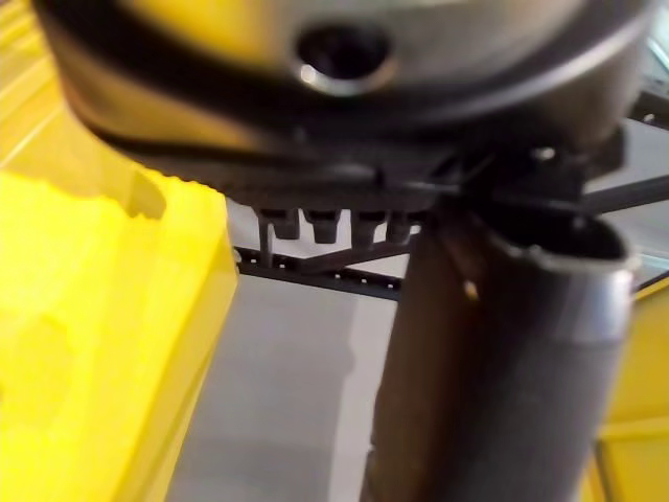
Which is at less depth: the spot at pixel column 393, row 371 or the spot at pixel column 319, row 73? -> The spot at pixel column 319, row 73.
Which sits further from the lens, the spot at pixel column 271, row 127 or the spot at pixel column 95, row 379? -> The spot at pixel column 95, row 379.
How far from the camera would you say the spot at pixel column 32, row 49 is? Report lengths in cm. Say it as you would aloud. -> Eleven centimetres.
